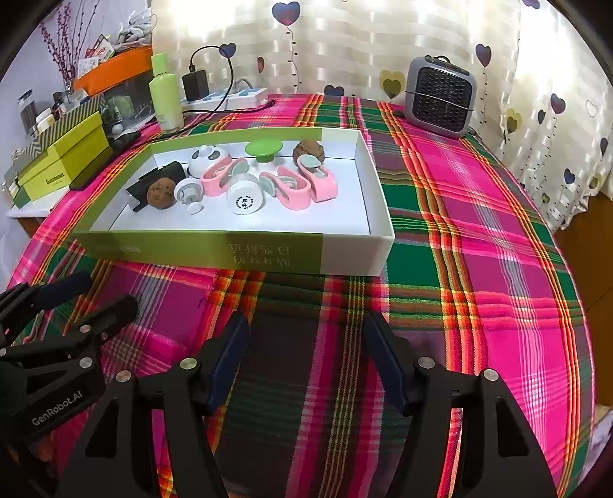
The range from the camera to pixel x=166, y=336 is 116mm.
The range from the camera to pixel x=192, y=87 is 350mm.
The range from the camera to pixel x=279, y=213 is 176mm.
